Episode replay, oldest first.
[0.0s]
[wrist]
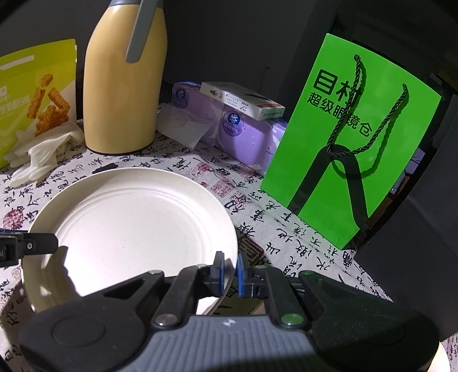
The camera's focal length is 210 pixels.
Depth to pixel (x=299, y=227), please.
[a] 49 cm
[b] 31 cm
b
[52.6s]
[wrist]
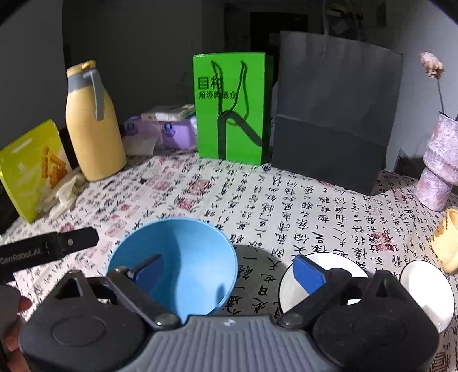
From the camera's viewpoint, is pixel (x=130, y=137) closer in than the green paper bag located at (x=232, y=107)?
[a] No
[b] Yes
a
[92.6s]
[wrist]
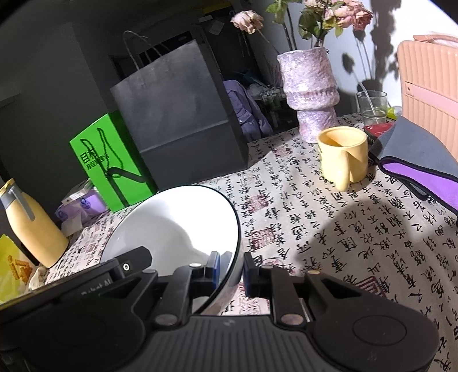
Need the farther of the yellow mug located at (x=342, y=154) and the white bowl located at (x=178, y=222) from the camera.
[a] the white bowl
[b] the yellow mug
b
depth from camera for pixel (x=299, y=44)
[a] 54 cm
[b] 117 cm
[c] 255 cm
b
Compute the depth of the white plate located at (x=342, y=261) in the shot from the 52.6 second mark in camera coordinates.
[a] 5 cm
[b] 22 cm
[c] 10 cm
b
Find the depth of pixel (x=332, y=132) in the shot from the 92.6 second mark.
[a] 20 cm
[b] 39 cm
b
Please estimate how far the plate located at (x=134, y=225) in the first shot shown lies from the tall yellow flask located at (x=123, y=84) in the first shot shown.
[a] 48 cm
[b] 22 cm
b
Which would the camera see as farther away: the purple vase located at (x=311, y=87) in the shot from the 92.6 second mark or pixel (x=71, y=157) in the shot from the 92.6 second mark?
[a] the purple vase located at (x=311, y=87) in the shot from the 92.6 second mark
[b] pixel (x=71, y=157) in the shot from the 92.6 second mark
b
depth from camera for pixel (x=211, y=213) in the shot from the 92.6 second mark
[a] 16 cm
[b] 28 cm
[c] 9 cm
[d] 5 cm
a
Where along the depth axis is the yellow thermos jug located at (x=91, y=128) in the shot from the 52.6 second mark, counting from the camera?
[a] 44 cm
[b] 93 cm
a
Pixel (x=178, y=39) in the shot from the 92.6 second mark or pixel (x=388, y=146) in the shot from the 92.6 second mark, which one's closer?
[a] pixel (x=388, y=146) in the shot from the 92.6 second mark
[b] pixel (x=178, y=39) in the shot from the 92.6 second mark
a
